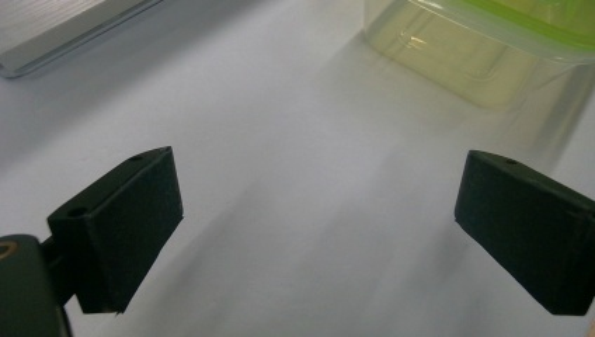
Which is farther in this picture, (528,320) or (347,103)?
(347,103)

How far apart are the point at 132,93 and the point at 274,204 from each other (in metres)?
0.092

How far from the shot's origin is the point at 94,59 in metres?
0.159

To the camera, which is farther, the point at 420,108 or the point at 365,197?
the point at 420,108

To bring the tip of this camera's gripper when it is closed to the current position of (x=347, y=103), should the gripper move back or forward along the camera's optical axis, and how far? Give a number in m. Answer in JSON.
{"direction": "forward", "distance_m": 0.037}

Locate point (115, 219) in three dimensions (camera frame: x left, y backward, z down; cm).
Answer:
(3.9, -6.6, 1.1)

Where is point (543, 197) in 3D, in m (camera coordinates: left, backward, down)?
(-0.053, -0.066, 0.006)

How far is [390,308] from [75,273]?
0.095m

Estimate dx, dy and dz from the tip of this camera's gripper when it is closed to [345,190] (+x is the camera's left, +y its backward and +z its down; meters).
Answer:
(-0.010, -0.016, 0.007)

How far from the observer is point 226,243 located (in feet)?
0.384

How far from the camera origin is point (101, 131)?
139mm

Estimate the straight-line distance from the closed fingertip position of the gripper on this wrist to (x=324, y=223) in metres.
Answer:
0.022

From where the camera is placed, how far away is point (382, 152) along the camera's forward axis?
137 mm

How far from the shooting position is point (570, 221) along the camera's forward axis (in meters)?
0.061

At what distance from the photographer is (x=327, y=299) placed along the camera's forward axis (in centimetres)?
10.9

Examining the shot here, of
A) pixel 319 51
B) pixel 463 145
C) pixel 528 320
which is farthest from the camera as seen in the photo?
pixel 319 51

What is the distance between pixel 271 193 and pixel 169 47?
0.103m

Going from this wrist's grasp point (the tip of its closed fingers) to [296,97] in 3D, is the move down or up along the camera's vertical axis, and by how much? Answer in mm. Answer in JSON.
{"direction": "up", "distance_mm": 37}

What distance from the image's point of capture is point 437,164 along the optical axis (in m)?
0.135

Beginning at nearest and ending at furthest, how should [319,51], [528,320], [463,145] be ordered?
1. [528,320]
2. [463,145]
3. [319,51]

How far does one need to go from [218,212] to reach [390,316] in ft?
0.246

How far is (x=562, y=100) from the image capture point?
15.3 cm

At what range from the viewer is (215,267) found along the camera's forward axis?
113 millimetres

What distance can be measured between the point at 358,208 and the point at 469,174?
0.154ft

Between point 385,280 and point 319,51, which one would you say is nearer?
point 385,280

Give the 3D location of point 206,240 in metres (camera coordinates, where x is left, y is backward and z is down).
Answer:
(0.035, -0.117, 0.028)

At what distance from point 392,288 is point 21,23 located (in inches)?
8.17
